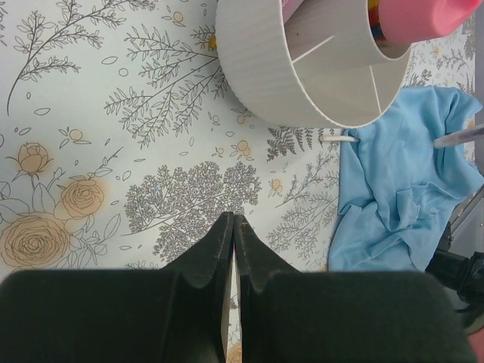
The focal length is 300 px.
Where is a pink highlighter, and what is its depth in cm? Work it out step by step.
Location: (409, 22)
Edge pixels: (380, 22), (463, 22)
Apparent span = 463 - 380 = 83 px
Physical span ~ 4.3 cm
Depth = focal length * physical span / apparent span = 300 * 4.3 / 83 = 15.5 cm
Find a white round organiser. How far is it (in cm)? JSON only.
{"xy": [318, 72], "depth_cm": 23.1}
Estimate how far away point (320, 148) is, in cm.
34.1
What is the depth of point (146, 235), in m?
0.24
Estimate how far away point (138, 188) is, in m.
0.23
